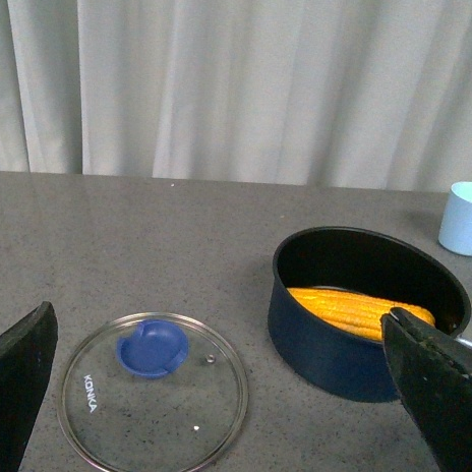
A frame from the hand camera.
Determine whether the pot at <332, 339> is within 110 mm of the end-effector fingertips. No
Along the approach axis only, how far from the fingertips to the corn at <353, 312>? ~8.2 in
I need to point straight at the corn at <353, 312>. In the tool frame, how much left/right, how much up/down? Right: 6.0 in and down: 7.0 in
